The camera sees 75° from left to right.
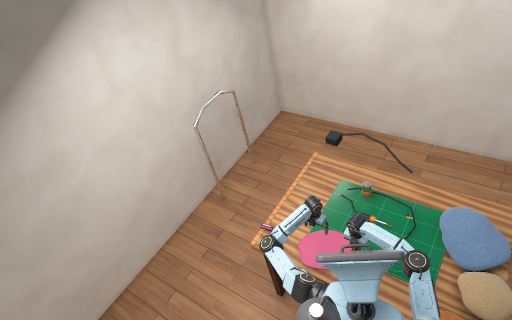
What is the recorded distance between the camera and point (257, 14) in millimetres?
3388

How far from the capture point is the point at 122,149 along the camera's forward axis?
8.203ft

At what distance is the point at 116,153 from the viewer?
246.7 cm

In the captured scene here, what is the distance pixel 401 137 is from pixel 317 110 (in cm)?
98.0

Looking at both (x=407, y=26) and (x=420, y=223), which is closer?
(x=420, y=223)

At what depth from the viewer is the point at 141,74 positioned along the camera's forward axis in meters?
2.461

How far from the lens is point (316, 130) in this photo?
3.905 meters

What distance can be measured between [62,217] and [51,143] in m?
0.527

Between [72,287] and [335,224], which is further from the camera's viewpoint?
[72,287]

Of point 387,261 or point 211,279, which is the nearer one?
point 387,261

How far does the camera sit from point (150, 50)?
8.100ft

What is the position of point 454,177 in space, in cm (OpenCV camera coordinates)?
(181.9, 16.0, 306.2)

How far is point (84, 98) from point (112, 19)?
54.4 cm

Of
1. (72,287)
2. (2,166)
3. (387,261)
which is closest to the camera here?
(387,261)

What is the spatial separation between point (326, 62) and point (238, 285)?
2326 millimetres

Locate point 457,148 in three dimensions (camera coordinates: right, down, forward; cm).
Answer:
(197.4, -11.3, 327.5)

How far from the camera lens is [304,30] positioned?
3345 millimetres

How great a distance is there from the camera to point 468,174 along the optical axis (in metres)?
3.056

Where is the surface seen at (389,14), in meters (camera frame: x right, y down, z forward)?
(1.116, -1.216, 2.794)

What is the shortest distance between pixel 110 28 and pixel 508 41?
281.7cm

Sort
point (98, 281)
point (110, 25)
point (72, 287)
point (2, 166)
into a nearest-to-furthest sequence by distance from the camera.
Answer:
point (2, 166) < point (110, 25) < point (72, 287) < point (98, 281)

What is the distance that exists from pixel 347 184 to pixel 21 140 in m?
2.030

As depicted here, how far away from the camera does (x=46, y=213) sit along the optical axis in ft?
7.079
